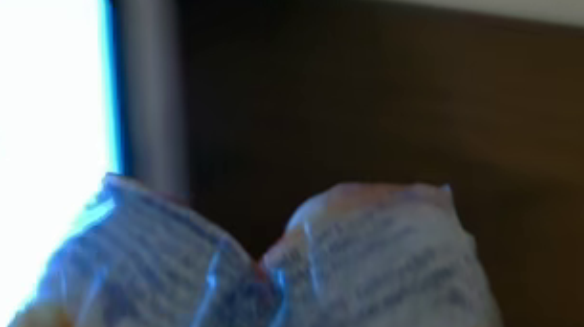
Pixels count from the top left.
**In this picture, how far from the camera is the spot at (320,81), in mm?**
Approx. 214 mm

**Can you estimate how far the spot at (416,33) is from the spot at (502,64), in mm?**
Approx. 35 mm

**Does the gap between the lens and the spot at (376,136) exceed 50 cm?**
No

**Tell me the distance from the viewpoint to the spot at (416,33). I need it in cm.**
Approx. 22.9 cm

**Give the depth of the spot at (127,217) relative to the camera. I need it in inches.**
Approx. 2.9 in

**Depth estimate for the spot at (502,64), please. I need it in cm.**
Approx. 23.6 cm

